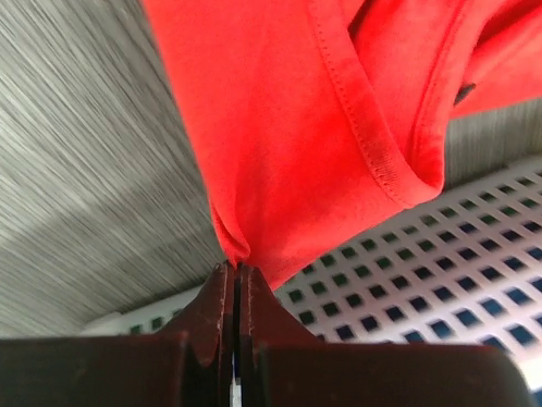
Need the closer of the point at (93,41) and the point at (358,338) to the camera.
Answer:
The point at (93,41).
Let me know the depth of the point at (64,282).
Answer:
7.3 inches.
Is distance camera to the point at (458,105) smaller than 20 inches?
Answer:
Yes.
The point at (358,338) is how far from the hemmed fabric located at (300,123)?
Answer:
3.3 inches.
